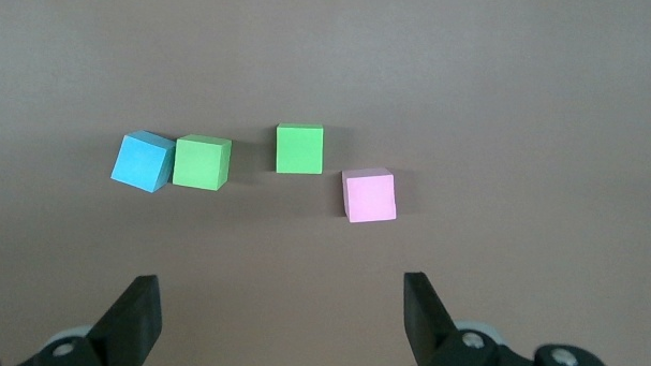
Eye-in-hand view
Operator: If you had to nudge the pink block at 368,188 out of the gripper's reach, which direction, right or left, in the camera frame would you nudge it?
Robot: right
Operator: If the camera were level and pointing due north, would the green block at 202,156 be toward the west or east?
Robot: west
Operator: Starting your eye at the pink block at 368,188 in the image and moving it to the blue block at 144,163, does your gaze move right or left?
Robot: left
Operator: If someone wants the gripper to touch the green block at 202,156, which way, left or right, should they move it in the camera's view?
Robot: left
Operator: When the gripper slides sideways to push the blue block at 144,163, which side of the gripper leads, left or right, from the camera's view?
Robot: left
